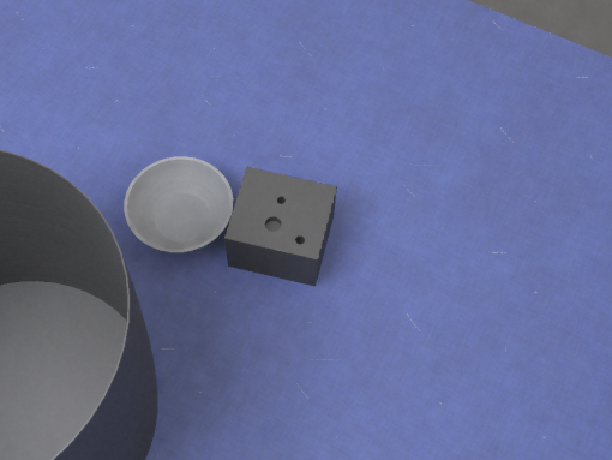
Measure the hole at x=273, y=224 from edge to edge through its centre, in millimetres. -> ~15 millimetres
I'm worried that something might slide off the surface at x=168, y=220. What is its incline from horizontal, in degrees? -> ~0 deg
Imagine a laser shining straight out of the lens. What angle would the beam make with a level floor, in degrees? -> ~63 deg
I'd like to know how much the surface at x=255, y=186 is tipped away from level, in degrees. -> ~0 deg
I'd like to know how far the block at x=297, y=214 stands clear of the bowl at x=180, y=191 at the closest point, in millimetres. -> ~5 millimetres
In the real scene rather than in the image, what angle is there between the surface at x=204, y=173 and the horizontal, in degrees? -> ~62 deg
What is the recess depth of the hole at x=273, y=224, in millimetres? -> ~8 millimetres
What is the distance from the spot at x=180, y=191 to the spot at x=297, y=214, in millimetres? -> ~133 millimetres
